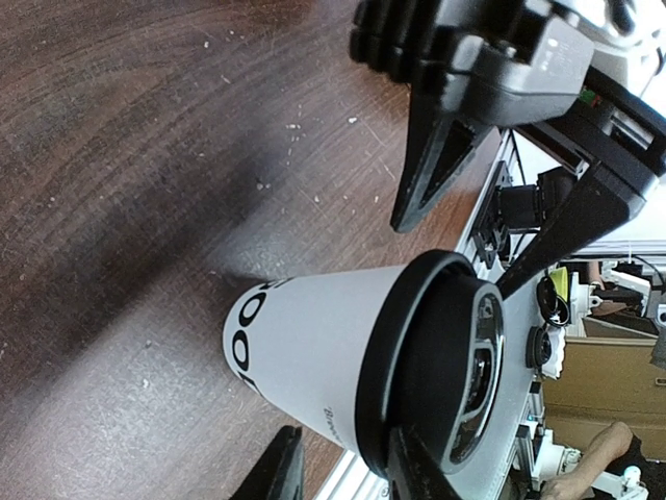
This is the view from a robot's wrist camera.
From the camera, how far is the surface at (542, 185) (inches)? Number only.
16.1

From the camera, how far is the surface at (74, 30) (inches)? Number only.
4.3

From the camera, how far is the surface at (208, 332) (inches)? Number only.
6.6

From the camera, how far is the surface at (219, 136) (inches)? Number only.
6.8

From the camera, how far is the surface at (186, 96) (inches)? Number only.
6.2

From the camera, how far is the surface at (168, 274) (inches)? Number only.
6.0

